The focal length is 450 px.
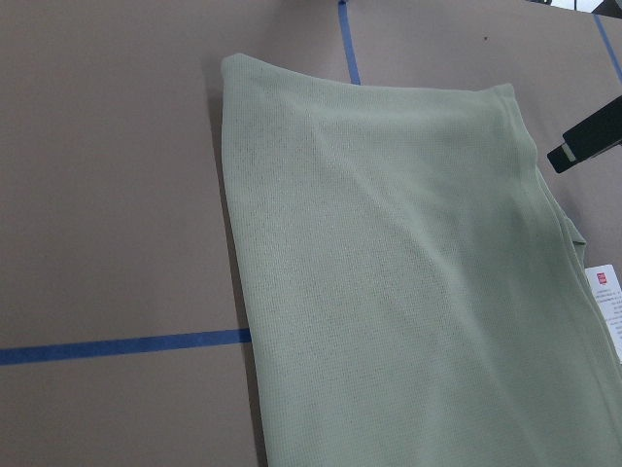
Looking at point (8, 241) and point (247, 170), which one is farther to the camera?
point (247, 170)

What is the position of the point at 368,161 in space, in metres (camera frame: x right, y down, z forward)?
(0.053, -0.069, 0.417)

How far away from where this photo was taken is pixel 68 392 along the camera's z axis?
0.919ft

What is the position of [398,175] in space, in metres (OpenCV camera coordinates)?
(0.082, -0.056, 0.422)

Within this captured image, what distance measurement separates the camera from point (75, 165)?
333 millimetres

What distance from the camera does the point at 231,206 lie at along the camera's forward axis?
1.172 ft

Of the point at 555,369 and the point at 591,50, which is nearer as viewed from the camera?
the point at 555,369

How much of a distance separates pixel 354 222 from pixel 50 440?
26.2 cm

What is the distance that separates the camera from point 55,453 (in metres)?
0.267

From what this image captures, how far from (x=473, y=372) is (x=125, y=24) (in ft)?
1.365

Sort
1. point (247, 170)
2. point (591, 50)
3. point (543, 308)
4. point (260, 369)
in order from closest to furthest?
1. point (260, 369)
2. point (247, 170)
3. point (543, 308)
4. point (591, 50)

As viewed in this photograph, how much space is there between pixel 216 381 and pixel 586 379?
32.5 centimetres

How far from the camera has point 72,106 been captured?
34.9 centimetres

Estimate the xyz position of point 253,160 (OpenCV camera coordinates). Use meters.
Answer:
(-0.049, -0.064, 0.379)

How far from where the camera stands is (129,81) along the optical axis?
372mm

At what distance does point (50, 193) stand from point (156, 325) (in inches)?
4.80

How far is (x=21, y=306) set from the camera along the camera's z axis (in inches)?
11.39

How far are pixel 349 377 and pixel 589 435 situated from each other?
0.726 feet

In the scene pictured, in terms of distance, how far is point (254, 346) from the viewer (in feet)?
1.050

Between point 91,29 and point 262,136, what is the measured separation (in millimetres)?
168

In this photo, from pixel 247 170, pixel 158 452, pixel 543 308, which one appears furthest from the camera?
pixel 543 308

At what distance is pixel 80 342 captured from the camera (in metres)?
0.292

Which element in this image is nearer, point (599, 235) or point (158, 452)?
point (158, 452)
